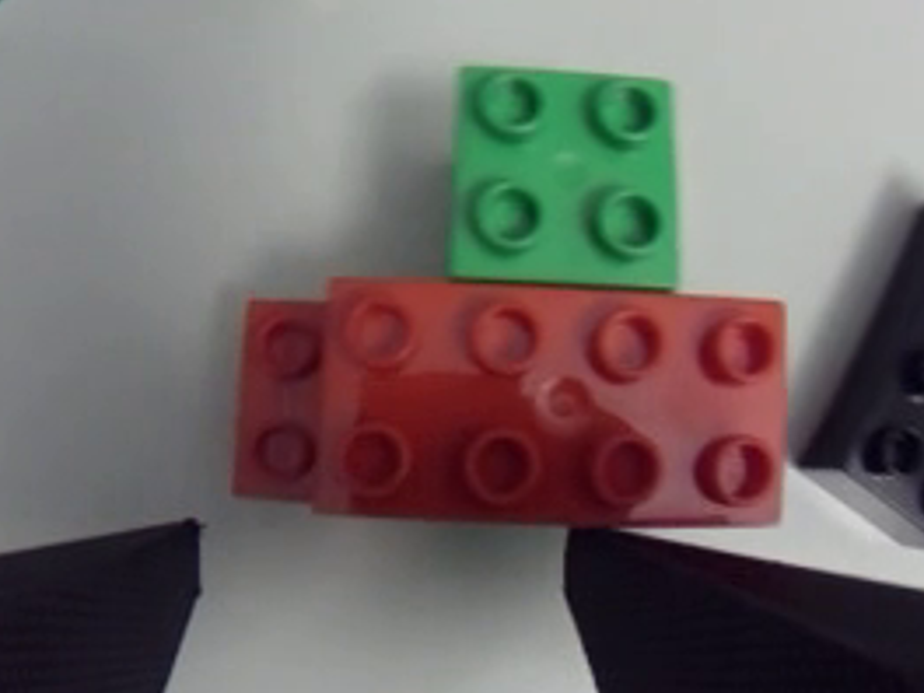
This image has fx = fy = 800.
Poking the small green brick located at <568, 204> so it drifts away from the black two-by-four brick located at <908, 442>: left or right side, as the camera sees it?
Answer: right
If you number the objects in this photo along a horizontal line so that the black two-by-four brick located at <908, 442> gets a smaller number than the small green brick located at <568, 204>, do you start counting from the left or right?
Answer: right
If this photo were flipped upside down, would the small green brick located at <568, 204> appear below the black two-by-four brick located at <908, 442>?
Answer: yes
